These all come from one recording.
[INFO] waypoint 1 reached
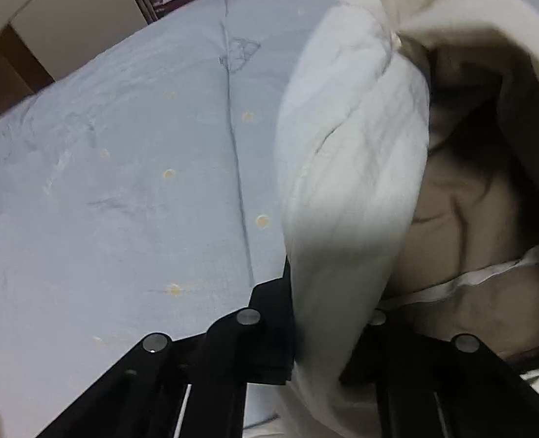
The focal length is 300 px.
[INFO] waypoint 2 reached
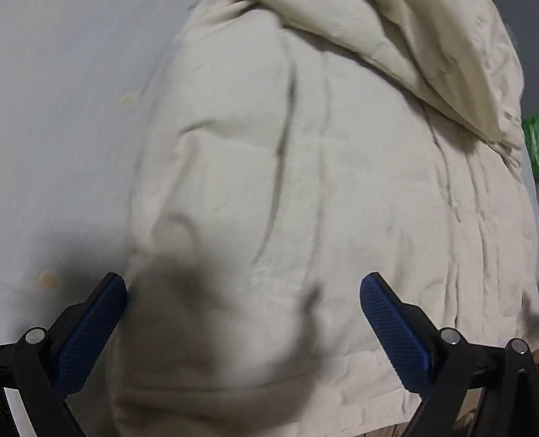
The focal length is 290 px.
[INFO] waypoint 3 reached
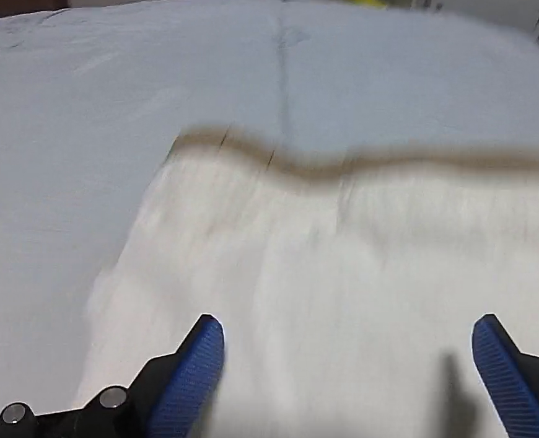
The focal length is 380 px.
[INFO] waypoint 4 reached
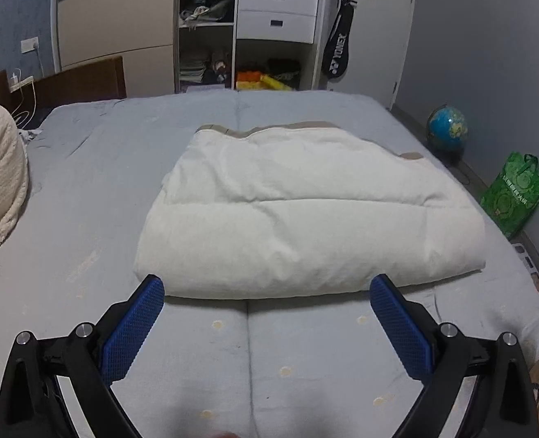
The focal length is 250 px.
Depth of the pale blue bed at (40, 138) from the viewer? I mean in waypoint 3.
39.2 centimeters
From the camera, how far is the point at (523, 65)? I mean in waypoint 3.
59.9 centimeters
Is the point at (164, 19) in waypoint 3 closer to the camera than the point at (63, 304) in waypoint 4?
no
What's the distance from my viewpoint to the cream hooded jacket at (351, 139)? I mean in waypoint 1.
9.2 centimeters
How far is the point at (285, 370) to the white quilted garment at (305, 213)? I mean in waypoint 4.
16.6 centimeters
